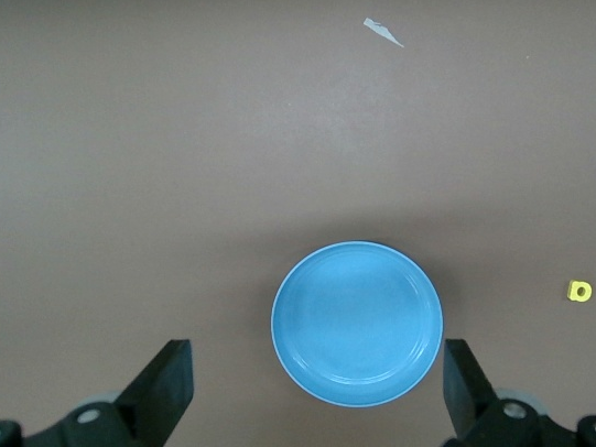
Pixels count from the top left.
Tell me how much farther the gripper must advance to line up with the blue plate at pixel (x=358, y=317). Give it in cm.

Approx. 33.4 cm.

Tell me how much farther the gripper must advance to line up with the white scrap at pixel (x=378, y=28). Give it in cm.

Approx. 34.4 cm.

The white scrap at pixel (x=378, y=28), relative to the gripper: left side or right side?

Right.

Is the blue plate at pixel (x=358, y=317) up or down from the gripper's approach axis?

Down.

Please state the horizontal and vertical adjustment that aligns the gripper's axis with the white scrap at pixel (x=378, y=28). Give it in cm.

4.7 cm to the right, 21.6 cm up.

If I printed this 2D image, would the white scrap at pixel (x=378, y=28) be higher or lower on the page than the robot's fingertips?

Higher.

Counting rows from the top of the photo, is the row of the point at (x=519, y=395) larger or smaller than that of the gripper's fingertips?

Larger.

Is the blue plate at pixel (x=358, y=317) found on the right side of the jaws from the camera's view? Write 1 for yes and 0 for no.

1

